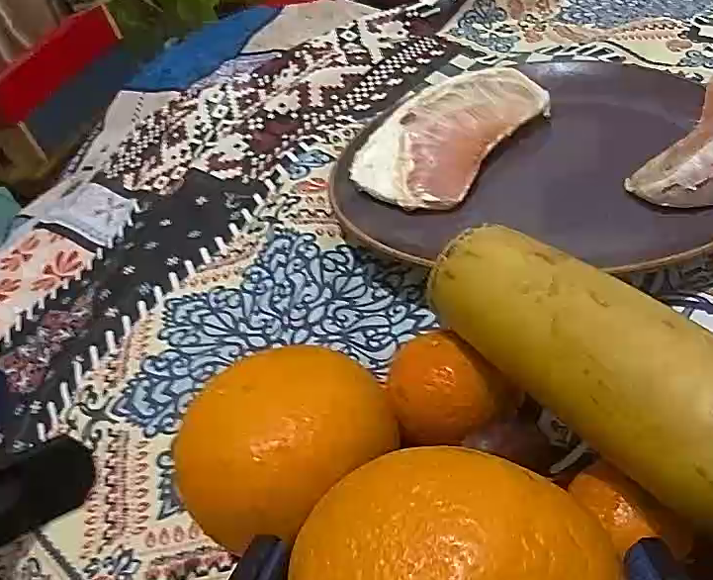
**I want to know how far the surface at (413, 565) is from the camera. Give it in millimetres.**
88 mm.

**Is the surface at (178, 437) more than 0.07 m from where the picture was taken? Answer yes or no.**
Yes.

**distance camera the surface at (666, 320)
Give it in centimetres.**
Roughly 11.5 cm.

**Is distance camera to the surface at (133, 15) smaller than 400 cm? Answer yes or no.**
Yes.

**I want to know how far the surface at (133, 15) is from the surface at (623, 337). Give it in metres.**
About 1.716 m, straight-line.

